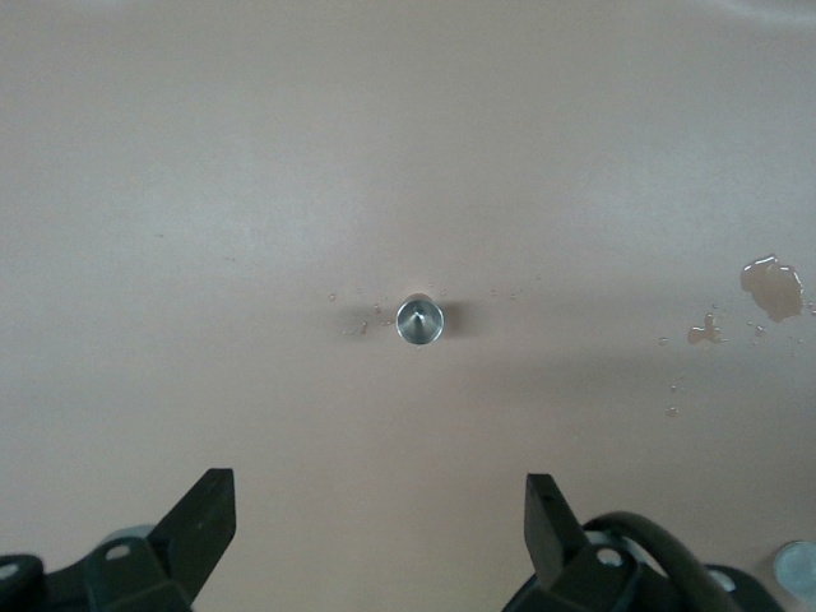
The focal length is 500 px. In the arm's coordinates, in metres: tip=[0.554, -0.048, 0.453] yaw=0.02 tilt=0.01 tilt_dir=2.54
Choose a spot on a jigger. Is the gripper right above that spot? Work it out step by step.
Jigger: pixel (417, 320)
Going straight down, the gripper lands at: (408, 332)
Offset right in the picture: about 0.012 m
Offset up in the picture: about 0.025 m
Picture right, in the arm's axes = (cos(yaw), sin(yaw)) = (cos(0.02), sin(0.02)) = (1.000, 0.020)
Picture up, in the arm's axes = (-sin(yaw), cos(yaw)) = (-0.020, 1.000)
Move = offset right * picture right + offset up * picture up = 0.012 * (1.000, 0.020) + 0.025 * (-0.020, 1.000) = (0.011, 0.025) m
Goal = tip + move = (0.554, -0.048) + (0.011, 0.025) = (0.565, -0.023) m
Length of the move = sqrt(0.011^2 + 0.025^2) = 0.027 m
Lined up (within 0.02 m)? 0.027 >= 0.02, so no
